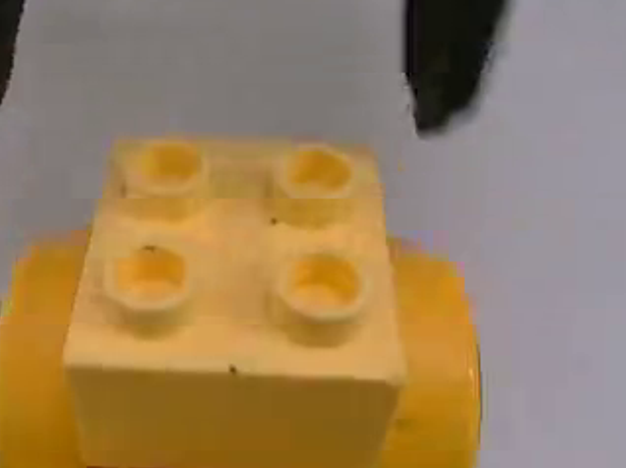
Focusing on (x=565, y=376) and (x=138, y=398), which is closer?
(x=138, y=398)

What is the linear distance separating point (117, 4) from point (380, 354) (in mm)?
138

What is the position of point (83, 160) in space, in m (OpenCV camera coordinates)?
(-0.045, -0.015, 0.147)

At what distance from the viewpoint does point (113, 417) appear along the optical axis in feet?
0.244

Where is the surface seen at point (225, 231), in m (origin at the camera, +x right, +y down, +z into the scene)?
(-0.010, 0.000, 0.084)

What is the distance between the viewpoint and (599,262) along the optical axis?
14.7cm

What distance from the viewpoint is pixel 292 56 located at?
17.7cm

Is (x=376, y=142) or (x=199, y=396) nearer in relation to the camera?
(x=199, y=396)

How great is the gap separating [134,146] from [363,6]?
0.381 feet

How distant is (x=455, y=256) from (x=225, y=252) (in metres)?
0.071

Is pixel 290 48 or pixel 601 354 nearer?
pixel 601 354

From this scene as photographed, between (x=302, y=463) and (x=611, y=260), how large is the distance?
90 mm

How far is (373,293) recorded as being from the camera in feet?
0.264

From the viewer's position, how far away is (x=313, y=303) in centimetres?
7.9

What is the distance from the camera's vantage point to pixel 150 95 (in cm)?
16.2

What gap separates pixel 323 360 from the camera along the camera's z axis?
7.3cm

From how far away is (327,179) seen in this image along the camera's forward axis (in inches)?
3.68

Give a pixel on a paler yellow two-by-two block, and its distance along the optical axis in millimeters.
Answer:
(233, 311), 75 millimeters
